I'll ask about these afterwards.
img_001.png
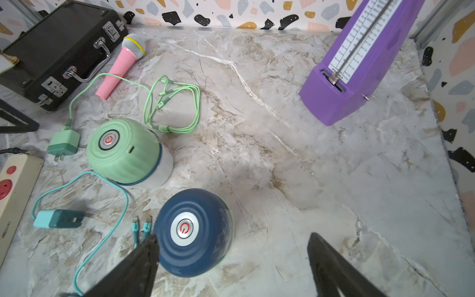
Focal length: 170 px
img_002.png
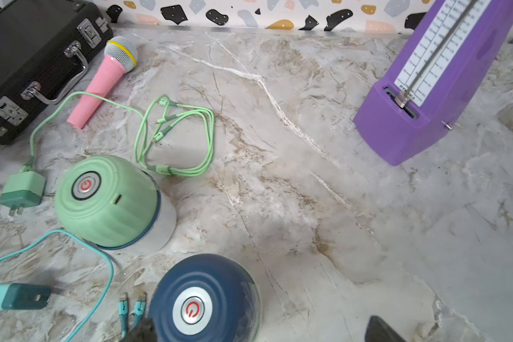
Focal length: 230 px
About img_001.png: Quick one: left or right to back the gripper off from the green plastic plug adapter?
Right.
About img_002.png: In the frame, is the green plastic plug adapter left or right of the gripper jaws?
Left.
